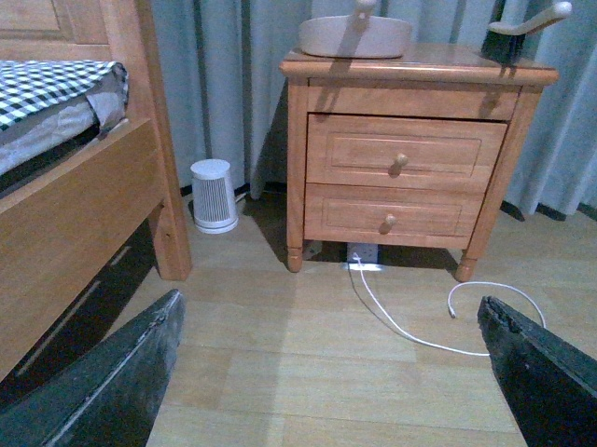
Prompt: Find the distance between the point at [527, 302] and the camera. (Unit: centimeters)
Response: Around 85.6 centimeters.

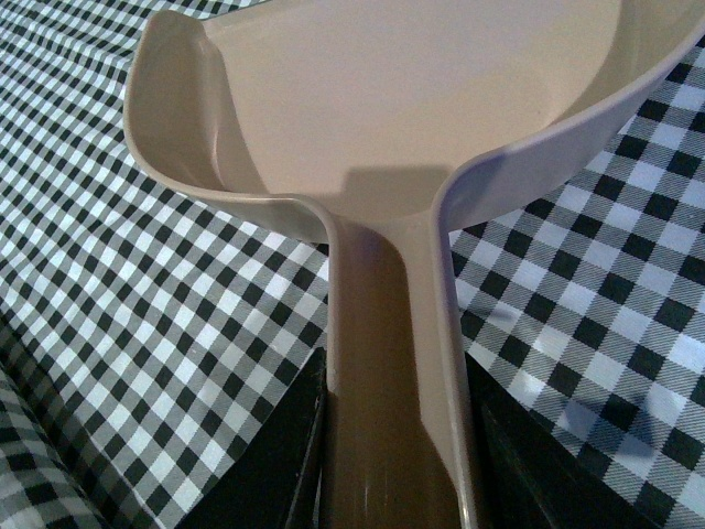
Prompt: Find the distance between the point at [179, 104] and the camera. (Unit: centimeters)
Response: Around 21.7 centimeters.

